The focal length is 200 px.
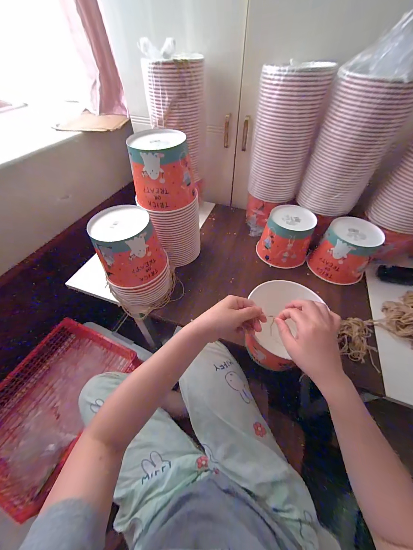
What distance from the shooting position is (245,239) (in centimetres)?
77.2

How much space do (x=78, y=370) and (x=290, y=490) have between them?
33.30 inches

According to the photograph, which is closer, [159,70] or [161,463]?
[161,463]

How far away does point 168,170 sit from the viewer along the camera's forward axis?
0.45 m

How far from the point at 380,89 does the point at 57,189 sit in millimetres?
1037

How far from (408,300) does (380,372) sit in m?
0.26

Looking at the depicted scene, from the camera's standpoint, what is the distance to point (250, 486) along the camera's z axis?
1.194ft

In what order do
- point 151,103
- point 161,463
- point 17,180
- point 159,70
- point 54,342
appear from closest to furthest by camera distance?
point 161,463 < point 159,70 < point 151,103 < point 17,180 < point 54,342

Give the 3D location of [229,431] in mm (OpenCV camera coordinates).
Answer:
(45, 308, 400)

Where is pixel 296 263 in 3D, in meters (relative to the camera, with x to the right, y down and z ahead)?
(0.290, -0.036, 0.653)

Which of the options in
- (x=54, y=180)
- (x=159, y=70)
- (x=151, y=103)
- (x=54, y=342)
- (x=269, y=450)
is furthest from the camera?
(x=54, y=342)

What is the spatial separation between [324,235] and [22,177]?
100.1 centimetres

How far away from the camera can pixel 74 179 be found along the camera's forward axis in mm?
881

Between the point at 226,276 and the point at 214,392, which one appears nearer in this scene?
the point at 214,392

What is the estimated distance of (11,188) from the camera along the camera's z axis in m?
0.67

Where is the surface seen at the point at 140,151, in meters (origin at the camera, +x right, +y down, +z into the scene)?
(-0.136, -0.256, 0.422)

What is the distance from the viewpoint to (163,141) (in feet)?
1.54

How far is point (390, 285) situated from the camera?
0.62 m

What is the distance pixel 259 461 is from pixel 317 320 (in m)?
0.31

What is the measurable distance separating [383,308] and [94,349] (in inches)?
41.29

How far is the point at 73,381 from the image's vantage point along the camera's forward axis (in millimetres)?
820

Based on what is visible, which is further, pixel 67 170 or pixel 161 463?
pixel 67 170

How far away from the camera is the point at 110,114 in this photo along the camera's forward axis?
101.4 centimetres
